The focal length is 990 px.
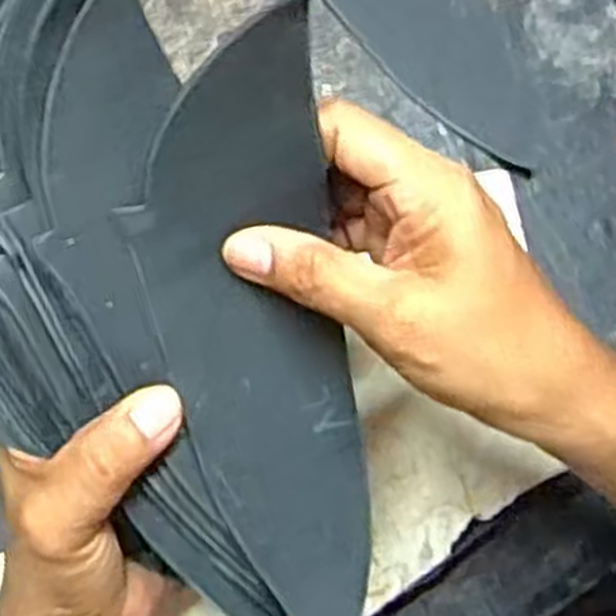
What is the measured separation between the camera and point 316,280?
0.310 meters

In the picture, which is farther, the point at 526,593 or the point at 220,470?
the point at 526,593

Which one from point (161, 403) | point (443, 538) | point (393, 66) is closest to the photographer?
point (161, 403)

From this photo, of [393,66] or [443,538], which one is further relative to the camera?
[393,66]

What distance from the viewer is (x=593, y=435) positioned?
1.046 feet

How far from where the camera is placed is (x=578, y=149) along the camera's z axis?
1.584ft

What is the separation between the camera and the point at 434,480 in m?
0.426

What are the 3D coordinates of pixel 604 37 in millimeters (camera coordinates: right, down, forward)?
(147, -135, 496)

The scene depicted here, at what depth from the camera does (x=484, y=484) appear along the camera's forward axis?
0.426 meters

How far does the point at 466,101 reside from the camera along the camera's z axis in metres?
0.483

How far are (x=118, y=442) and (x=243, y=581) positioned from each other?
2.76 inches

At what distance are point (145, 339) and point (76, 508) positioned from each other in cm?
5.5

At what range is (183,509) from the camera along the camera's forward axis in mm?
330

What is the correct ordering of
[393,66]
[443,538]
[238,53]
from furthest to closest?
1. [393,66]
2. [443,538]
3. [238,53]

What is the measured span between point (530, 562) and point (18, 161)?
0.920ft

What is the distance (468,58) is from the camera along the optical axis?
0.486 metres

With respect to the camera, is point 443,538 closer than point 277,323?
No

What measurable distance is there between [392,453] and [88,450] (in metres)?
0.161

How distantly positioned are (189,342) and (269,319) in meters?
0.029

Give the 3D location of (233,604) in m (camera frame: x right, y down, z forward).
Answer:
(-0.026, 0.097, 0.342)

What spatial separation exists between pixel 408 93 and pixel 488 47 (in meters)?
0.047

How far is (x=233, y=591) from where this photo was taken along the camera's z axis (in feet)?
1.118

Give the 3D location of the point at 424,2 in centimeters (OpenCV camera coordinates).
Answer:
(5.9, -15.2, 48.9)
